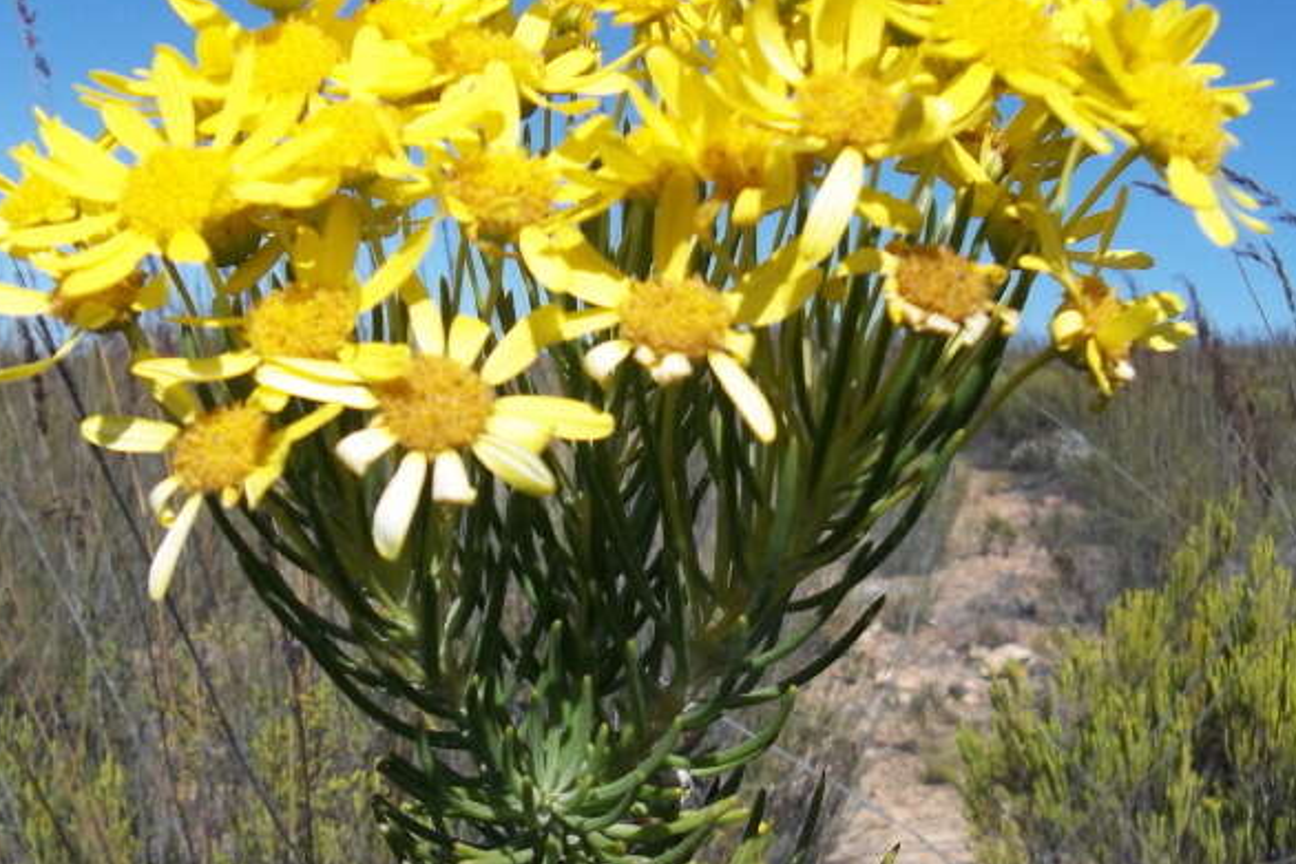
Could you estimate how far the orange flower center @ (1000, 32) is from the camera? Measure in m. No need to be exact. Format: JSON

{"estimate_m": 0.19}

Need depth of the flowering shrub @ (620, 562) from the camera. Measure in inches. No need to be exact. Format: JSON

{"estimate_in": 8}

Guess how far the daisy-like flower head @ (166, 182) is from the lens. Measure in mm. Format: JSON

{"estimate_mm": 191}

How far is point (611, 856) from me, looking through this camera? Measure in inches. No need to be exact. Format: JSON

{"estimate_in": 9}

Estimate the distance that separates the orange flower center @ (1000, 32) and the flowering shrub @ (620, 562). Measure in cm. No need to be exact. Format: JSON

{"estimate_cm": 8}

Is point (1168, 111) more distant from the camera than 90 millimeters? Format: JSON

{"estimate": true}

